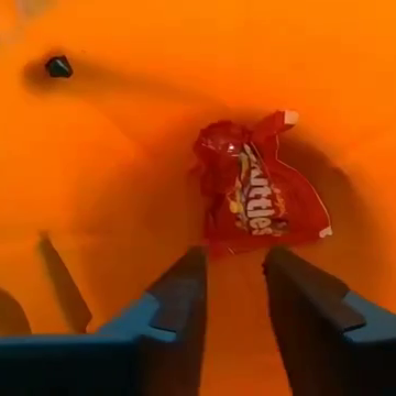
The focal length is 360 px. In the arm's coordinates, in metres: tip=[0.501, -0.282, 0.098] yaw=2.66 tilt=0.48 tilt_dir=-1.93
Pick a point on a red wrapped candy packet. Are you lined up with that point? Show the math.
Red wrapped candy packet: pixel (258, 198)
Where the gripper would land: (236, 251)
Gap right in the picture: about 0.010 m
Gap up in the picture: about 0.026 m
Picture right, in the arm's axes = (cos(yaw), sin(yaw)) = (cos(2.66), sin(2.66)) = (-0.886, 0.463)
Picture up, in the arm's axes = (-sin(yaw), cos(yaw)) = (-0.463, -0.886)
Move = gap right * picture right + gap up * picture up = 0.010 * (-0.886, 0.463) + 0.026 * (-0.463, -0.886) = (-0.021, -0.018) m
Target = tip + move = (0.501, -0.282) + (-0.021, -0.018) = (0.480, -0.300) m
Length of the move = sqrt((-0.021)^2 + (-0.018)^2) = 0.028 m
Lined up (within 0.02 m)? 0.028 >= 0.02, so no
